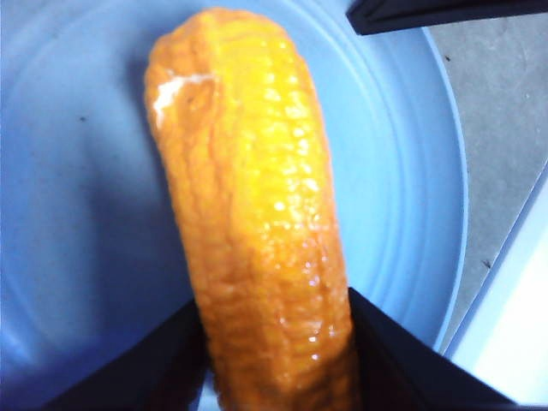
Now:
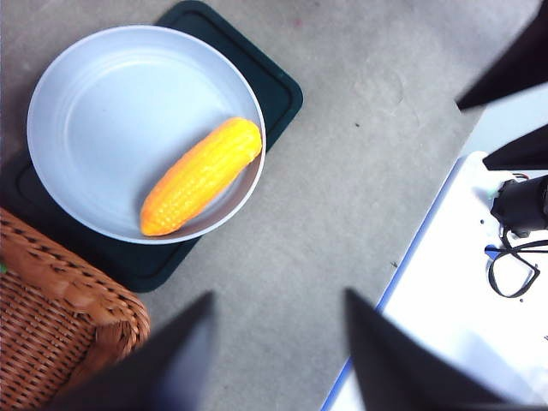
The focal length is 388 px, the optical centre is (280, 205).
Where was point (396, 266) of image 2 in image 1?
[488, 268]
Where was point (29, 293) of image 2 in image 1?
out of view
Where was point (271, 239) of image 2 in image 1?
hidden
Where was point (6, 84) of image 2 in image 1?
out of view
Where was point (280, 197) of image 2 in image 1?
hidden
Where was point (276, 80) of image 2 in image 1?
out of view
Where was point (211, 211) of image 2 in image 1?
hidden
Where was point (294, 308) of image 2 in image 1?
hidden
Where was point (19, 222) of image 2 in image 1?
out of view
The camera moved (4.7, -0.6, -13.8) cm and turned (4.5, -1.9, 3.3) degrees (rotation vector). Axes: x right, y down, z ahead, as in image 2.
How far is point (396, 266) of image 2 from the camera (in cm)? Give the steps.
Same point in image 1: (488, 268)
Lens distortion: small
With the camera's turn undone = (488, 268) rotated by (-4.5, 1.9, -3.3) degrees = (512, 288)
Shift in x = 512 - 396 = 116 px
Pixels from centre = 512 - 280 = 232 px
Depth = (focal length × move right - pixels from centre × move ahead) / shift = (388 × 4.7 - 232 × (-13.8)) / 116 = (1823.6 - (-3201.6)) / 116 = 5025.2 / 116 = 43.3 cm
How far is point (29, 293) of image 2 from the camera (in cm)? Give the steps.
Same point in image 1: out of view, so can't triangulate
Depth by eye ≈ 32.0 cm
